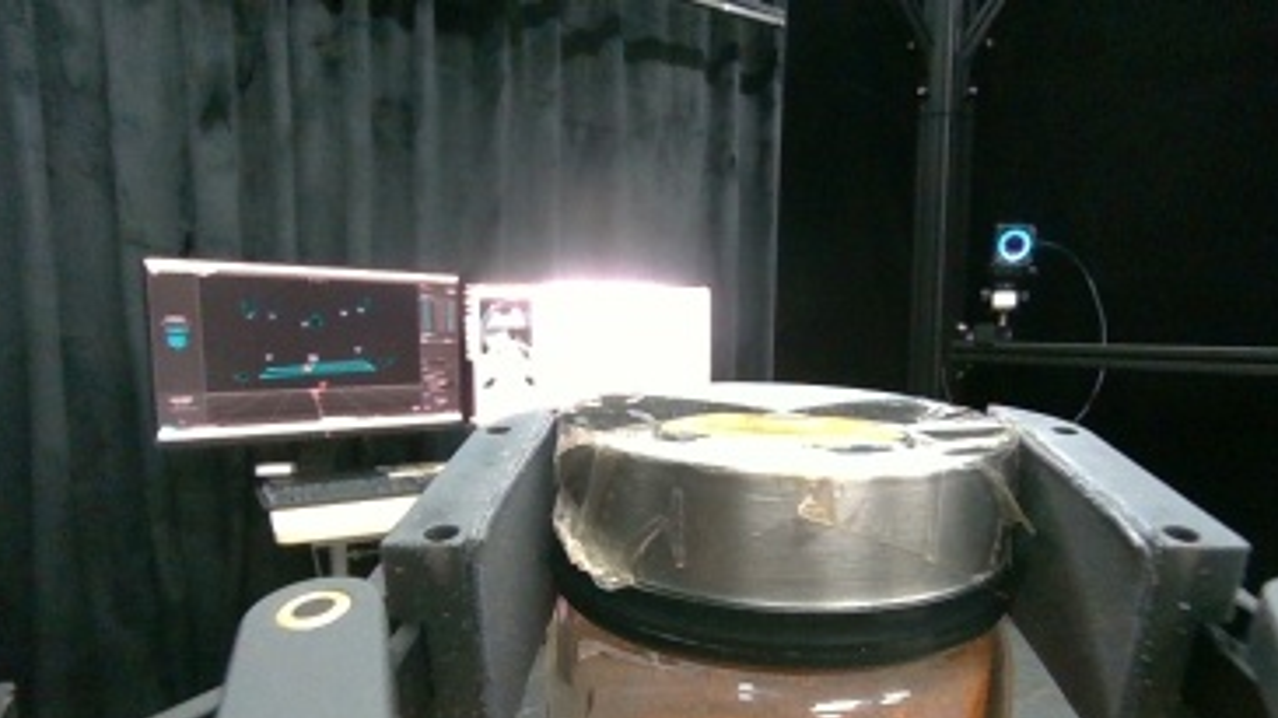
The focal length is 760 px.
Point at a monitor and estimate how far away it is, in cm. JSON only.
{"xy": [302, 351], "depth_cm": 148.7}
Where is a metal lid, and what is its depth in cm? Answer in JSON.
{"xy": [761, 499], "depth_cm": 7.5}
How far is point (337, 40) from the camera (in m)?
1.68
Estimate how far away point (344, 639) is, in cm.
6.6
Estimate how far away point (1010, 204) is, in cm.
139.6
